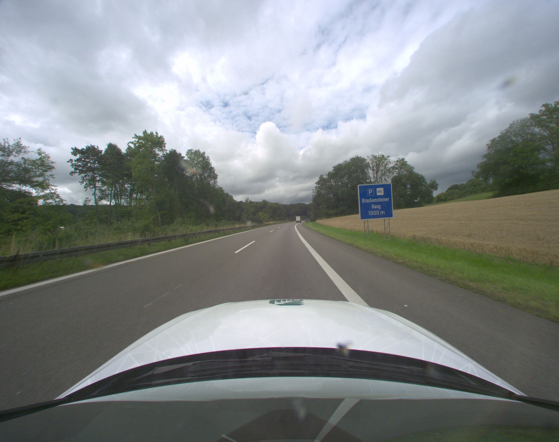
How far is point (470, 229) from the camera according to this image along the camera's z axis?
50.3 ft

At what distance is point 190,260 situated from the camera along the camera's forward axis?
8.22m

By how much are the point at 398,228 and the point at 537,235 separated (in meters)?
12.4

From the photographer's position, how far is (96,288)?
4.90 meters

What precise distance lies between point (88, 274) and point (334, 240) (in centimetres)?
1370

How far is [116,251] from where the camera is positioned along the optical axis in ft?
29.0

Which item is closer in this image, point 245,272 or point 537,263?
point 245,272

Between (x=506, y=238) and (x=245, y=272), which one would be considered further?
(x=506, y=238)

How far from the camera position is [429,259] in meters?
6.81

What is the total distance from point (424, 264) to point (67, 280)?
10.4m

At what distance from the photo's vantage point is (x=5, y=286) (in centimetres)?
504

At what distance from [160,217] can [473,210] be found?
48394mm

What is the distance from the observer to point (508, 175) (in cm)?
5288

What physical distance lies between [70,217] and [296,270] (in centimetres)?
3668

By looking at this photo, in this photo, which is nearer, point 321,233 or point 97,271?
point 97,271

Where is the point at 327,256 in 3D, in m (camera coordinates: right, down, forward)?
(1.89, 1.56, 8.96)

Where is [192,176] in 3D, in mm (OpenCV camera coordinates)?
(-22969, -10794, 52994)

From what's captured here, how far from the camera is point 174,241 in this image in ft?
44.9

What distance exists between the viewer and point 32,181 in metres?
18.2

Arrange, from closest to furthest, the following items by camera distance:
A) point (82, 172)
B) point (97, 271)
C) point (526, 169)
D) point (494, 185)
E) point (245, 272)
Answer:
point (245, 272) → point (97, 271) → point (82, 172) → point (526, 169) → point (494, 185)

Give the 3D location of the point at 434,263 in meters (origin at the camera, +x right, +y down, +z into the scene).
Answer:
(4.62, 1.33, 6.40)

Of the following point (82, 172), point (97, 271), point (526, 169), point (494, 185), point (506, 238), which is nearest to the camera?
point (97, 271)

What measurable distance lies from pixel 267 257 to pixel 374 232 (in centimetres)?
1806
